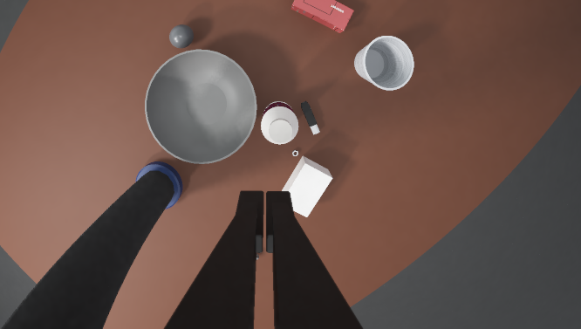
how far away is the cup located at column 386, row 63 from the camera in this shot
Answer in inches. 18.3
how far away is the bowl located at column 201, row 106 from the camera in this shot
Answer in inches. 18.8
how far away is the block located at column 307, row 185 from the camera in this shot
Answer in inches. 19.2
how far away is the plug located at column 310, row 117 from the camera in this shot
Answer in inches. 19.1
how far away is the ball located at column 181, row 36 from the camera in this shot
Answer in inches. 16.0
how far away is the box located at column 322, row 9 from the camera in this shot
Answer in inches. 16.3
